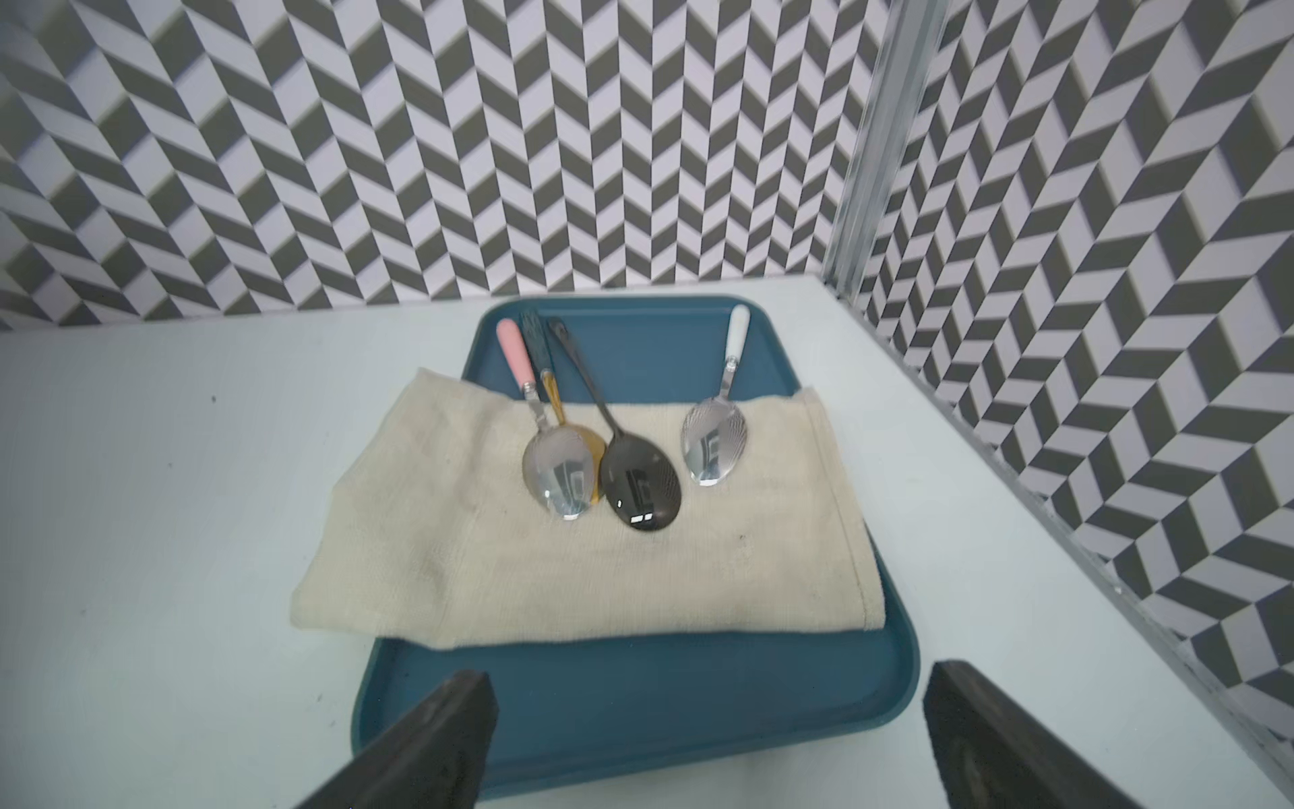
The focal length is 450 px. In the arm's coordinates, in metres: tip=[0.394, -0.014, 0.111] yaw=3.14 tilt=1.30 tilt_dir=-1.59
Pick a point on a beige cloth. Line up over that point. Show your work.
Beige cloth: pixel (595, 559)
Going straight down, the gripper lands at: (664, 794)
Gap right in the image ≈ -0.033 m
Gap up in the image ≈ 0.079 m
Image right, in the arm's axes = (cos(yaw), sin(yaw)) = (cos(3.14), sin(3.14)) = (-1.000, 0.002)
Image up, in the arm's axes = (-sin(yaw), cos(yaw)) = (-0.002, -1.000)
Move = gap right * image right + gap up * image up = -0.033 * (-1.000, 0.002) + 0.079 * (-0.002, -1.000) = (0.033, -0.079) m
Target = tip + move = (0.394, -0.014) + (0.033, -0.079) = (0.427, -0.093) m
Length of the move = sqrt(0.033^2 + (-0.079)^2) = 0.086 m
Lined up before moving (within 0.02 m)? 0.086 >= 0.02, so no
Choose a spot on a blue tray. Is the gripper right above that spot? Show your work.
Blue tray: pixel (630, 701)
Going straight down, the gripper lands at: (664, 794)
Gap right in the image ≈ -0.013 m
Gap up in the image ≈ 0.026 m
Image right, in the arm's axes = (cos(yaw), sin(yaw)) = (cos(3.14), sin(3.14)) = (-1.000, 0.002)
Image up, in the arm's axes = (-sin(yaw), cos(yaw)) = (-0.002, -1.000)
Move = gap right * image right + gap up * image up = -0.013 * (-1.000, 0.002) + 0.026 * (-0.002, -1.000) = (0.013, -0.026) m
Target = tip + move = (0.394, -0.014) + (0.013, -0.026) = (0.407, -0.040) m
Length of the move = sqrt(0.013^2 + (-0.026)^2) = 0.029 m
Lined up (within 0.02 m)? 0.029 >= 0.02, so no
